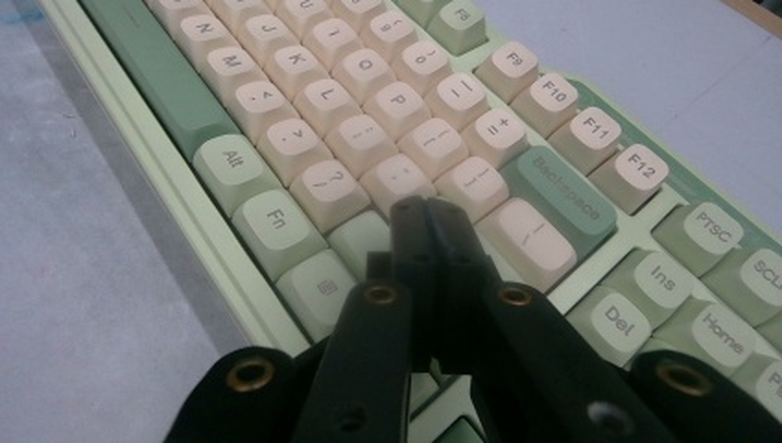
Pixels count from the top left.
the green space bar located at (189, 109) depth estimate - 120 mm.
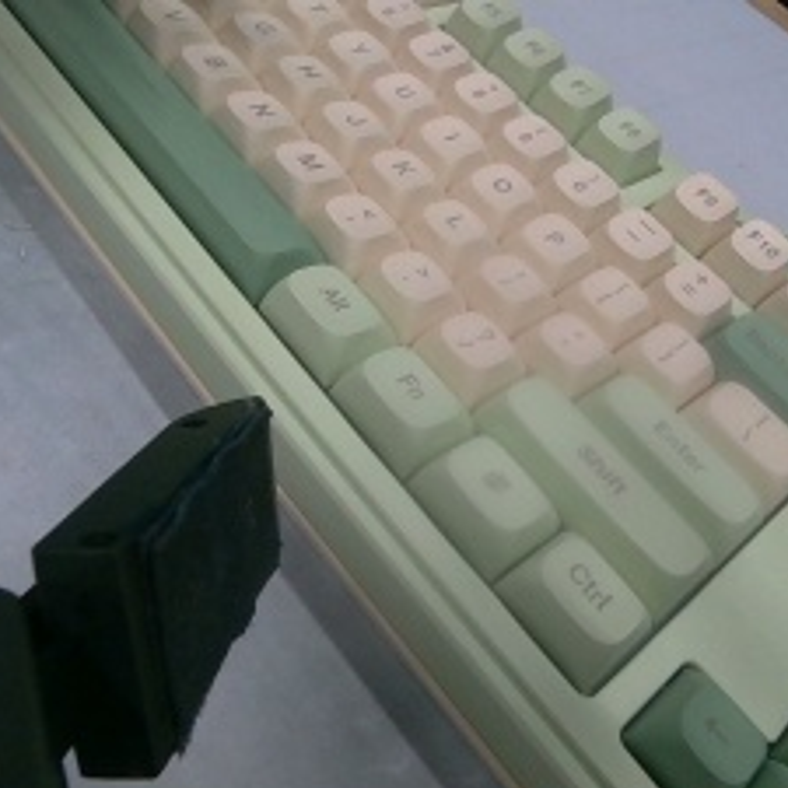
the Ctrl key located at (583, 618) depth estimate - 122 mm.
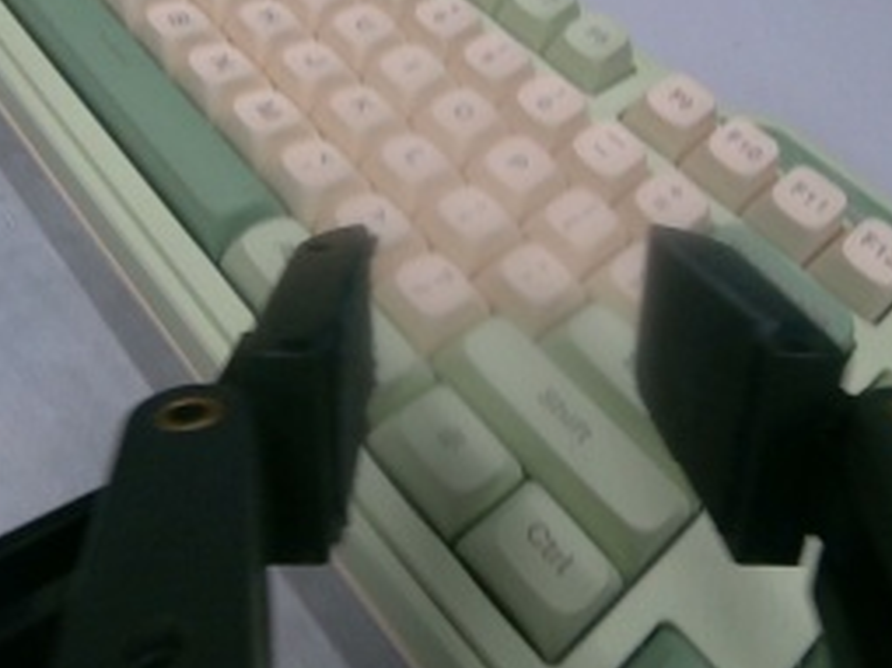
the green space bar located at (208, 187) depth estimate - 153 mm.
